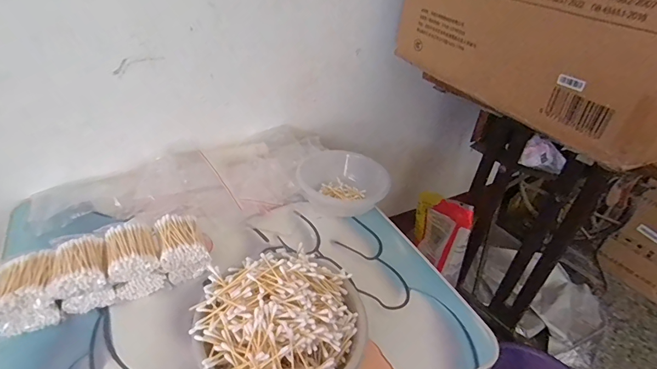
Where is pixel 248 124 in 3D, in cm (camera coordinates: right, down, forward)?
(-17.1, -13.0, 80.2)

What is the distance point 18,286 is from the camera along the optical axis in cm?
43.9

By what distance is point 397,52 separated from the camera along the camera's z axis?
765mm

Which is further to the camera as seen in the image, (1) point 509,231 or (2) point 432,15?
(1) point 509,231

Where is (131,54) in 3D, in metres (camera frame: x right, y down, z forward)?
(-0.326, -0.216, 0.623)

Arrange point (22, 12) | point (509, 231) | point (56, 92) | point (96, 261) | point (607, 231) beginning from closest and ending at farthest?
point (96, 261) → point (22, 12) → point (56, 92) → point (607, 231) → point (509, 231)

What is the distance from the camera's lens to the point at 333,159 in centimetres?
78.9

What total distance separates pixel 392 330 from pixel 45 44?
0.66 m

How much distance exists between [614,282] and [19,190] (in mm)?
1761

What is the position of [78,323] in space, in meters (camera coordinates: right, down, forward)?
(-0.316, 0.175, 0.473)

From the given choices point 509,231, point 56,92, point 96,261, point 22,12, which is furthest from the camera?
point 509,231

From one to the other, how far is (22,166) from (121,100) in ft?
0.66

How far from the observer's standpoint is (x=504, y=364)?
964mm

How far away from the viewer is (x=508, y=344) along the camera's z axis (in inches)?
38.40

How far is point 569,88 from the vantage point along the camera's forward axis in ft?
1.57

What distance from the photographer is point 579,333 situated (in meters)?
1.14

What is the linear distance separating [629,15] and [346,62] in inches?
21.12

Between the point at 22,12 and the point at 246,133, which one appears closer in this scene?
the point at 22,12

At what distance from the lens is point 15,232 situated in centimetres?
58.3

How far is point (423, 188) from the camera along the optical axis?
124.8cm

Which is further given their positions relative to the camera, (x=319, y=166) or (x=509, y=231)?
(x=509, y=231)

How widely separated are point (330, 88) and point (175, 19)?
0.35 meters

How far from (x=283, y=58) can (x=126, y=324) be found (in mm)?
552
